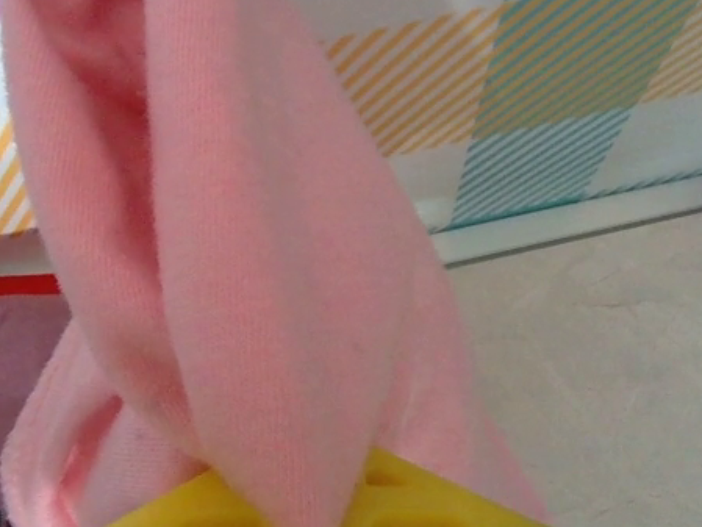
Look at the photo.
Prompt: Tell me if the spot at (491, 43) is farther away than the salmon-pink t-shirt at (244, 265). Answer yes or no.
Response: Yes

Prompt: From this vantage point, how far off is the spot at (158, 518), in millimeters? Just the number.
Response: 69

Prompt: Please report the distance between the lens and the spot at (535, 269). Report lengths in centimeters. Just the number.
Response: 36.5

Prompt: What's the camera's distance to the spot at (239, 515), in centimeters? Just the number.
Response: 7.1

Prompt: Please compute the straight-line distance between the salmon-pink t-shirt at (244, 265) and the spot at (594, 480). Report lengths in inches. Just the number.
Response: 11.9

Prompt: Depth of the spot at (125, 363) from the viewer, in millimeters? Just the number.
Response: 82

